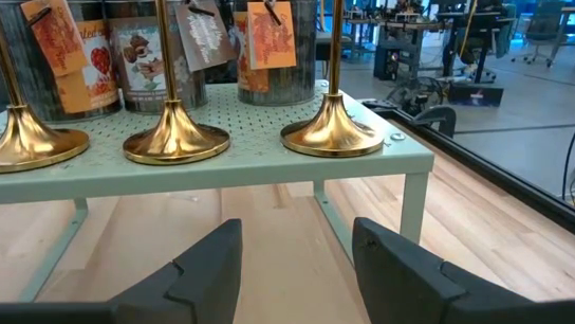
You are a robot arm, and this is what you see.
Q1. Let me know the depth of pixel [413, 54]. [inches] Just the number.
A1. 194.2

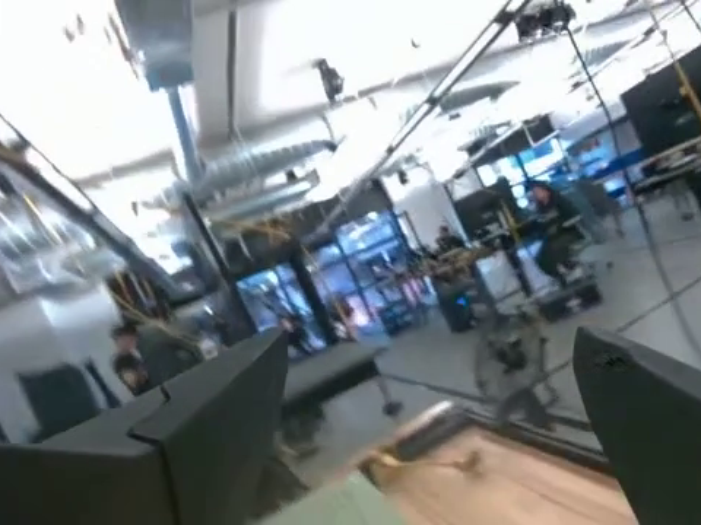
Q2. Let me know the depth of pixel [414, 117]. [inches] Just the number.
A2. 202.7

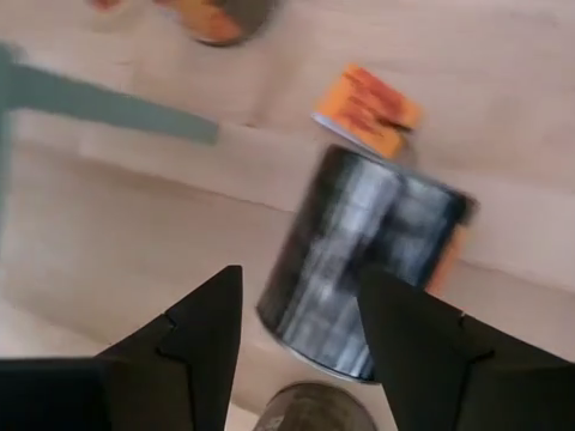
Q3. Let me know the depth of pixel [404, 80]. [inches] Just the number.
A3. 9.0

